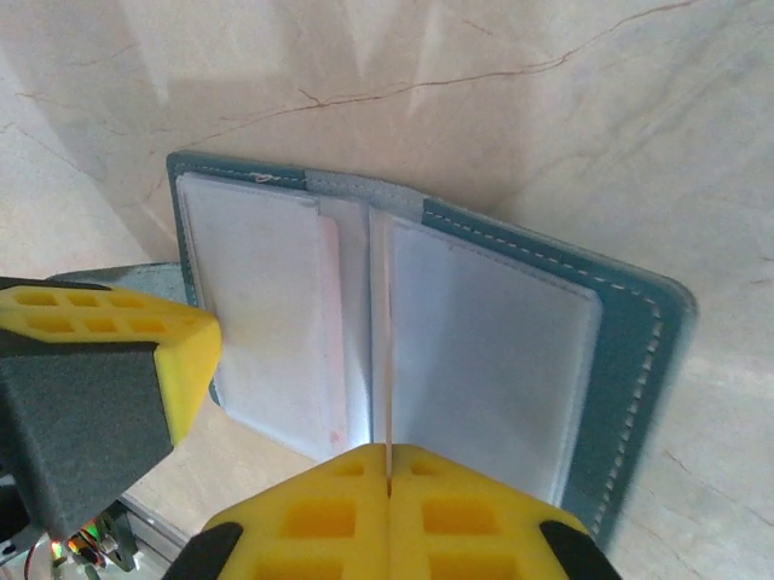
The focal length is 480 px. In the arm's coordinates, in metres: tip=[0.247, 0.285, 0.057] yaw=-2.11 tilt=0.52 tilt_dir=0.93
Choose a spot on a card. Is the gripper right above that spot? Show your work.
Card: at (387, 364)
Going straight down, the gripper lands at: (457, 380)
Offset right in the image ≈ -0.019 m
Offset up in the image ≈ 0.000 m
Image right, in the arm's axes = (cos(yaw), sin(yaw)) = (cos(-2.11), sin(-2.11)) = (-0.513, -0.858)
Image up, in the arm's axes = (-sin(yaw), cos(yaw)) = (0.858, -0.513)
Move = offset right × image right + offset up × image up = -0.019 × (-0.513, -0.858) + 0.000 × (0.858, -0.513) = (0.010, 0.016) m
Goal = tip + move = (0.247, 0.285) + (0.010, 0.016) = (0.257, 0.301) m
Length of the move = √(0.010² + 0.016²) = 0.019 m
Lined up (within 0.02 m)? 0.019 < 0.02, so yes
